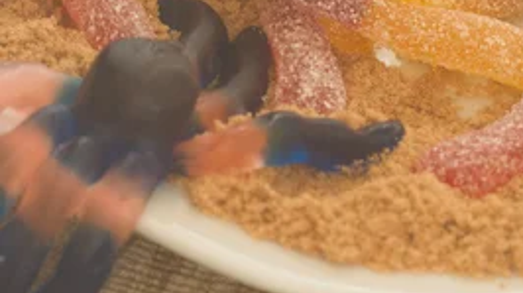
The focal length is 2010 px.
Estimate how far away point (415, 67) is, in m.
0.387
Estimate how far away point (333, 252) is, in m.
0.337
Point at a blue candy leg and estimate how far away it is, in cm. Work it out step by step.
Position in the image: (288, 144)
Edge pixels: (177, 152), (404, 134)
Span in the image = √((404 - 177)² + (152 - 134)²) = 228 px
True span ≈ 3.9 cm
Depth = focal length × true span / span in the image = 2010 × 3.9 / 228 = 34.4 cm
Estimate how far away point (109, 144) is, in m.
0.341
